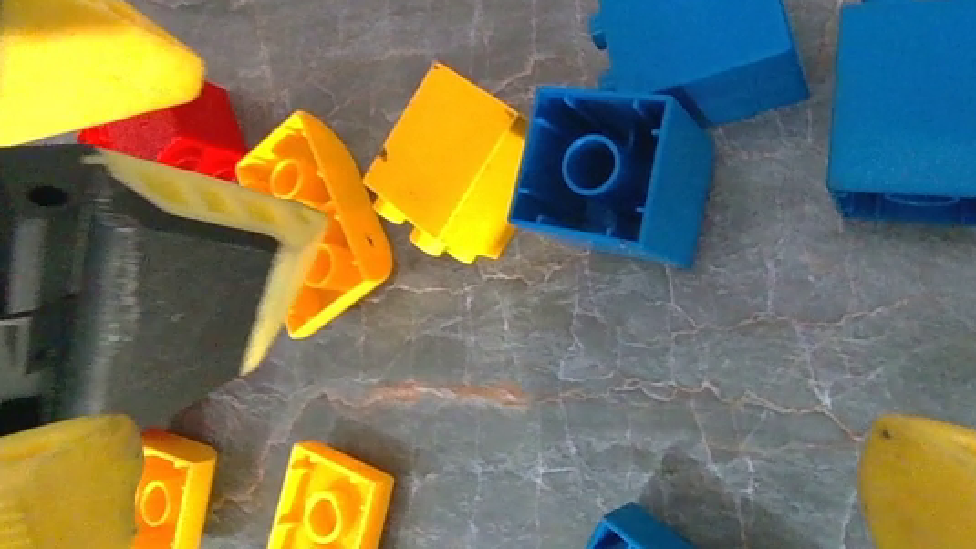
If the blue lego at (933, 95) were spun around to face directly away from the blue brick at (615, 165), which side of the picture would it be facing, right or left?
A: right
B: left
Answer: A
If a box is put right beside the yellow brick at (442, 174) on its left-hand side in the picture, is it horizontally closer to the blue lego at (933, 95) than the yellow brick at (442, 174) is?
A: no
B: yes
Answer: A
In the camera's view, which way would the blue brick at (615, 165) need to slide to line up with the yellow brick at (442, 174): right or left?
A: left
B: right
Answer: A
